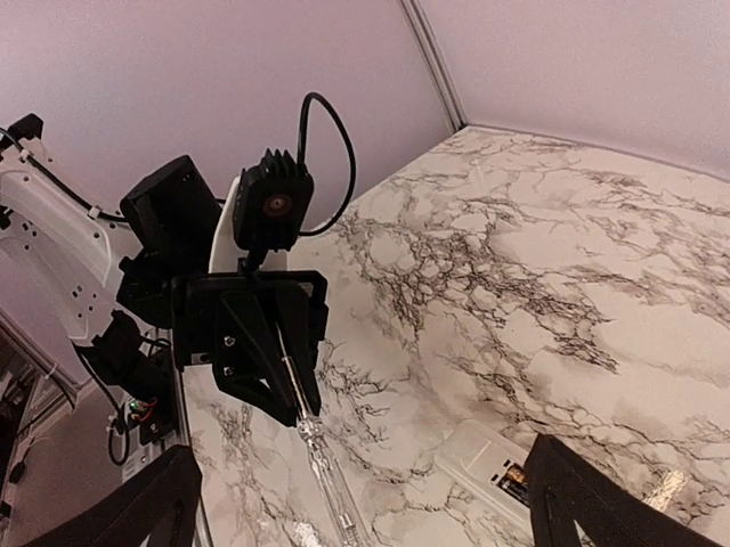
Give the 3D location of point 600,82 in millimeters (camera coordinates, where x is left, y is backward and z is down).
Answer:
(-361, -457, -278)

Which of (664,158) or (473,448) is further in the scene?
(664,158)

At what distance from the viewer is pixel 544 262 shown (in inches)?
15.62

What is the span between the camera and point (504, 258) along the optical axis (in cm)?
42.9

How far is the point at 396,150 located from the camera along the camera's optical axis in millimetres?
804

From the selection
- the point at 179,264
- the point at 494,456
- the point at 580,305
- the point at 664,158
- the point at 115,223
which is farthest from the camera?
the point at 664,158

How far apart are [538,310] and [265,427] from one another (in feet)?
1.010

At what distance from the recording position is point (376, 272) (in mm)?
519

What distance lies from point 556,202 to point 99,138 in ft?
2.328

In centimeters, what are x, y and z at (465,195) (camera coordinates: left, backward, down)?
(-16.4, -56.5, -11.2)

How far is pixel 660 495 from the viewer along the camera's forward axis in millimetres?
180

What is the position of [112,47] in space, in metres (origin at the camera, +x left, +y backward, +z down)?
(0.405, -0.492, -0.371)

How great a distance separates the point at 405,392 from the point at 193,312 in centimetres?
22.1

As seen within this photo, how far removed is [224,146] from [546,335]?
1.934ft

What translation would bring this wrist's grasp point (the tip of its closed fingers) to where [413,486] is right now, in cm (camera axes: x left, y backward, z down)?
(-4.3, -18.6, 12.0)

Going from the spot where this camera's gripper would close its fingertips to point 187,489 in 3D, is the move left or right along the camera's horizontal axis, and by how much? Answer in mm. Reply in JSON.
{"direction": "left", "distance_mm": 46}

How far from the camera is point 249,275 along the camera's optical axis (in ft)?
0.776

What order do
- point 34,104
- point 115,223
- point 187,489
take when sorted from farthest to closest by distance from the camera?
point 34,104, point 115,223, point 187,489

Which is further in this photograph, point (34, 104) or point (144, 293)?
point (34, 104)

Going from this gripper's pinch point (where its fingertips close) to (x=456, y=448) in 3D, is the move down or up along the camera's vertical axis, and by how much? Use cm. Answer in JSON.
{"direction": "down", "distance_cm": 8.3}

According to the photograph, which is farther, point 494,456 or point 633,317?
point 633,317

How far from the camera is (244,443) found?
0.389 metres

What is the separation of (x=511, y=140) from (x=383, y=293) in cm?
38.9

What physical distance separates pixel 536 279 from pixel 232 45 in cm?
60.5

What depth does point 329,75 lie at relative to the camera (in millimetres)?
683

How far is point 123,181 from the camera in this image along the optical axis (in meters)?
0.586

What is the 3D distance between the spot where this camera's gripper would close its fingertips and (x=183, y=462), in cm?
4.7
